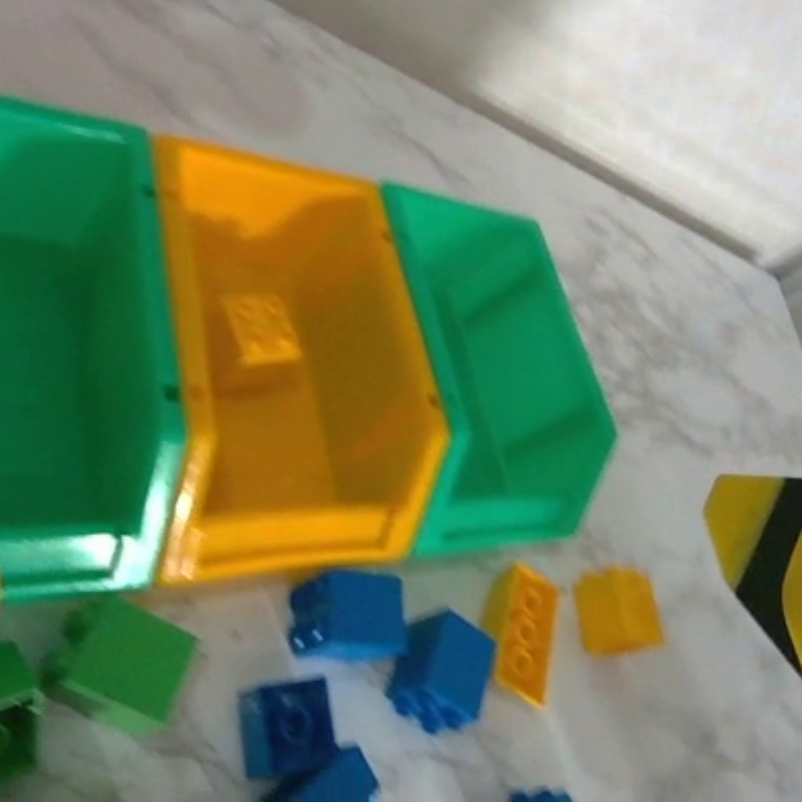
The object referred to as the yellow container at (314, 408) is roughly 18.1 centimetres long.
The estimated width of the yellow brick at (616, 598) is 4.3 centimetres.
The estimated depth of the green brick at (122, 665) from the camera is 27.3 centimetres.
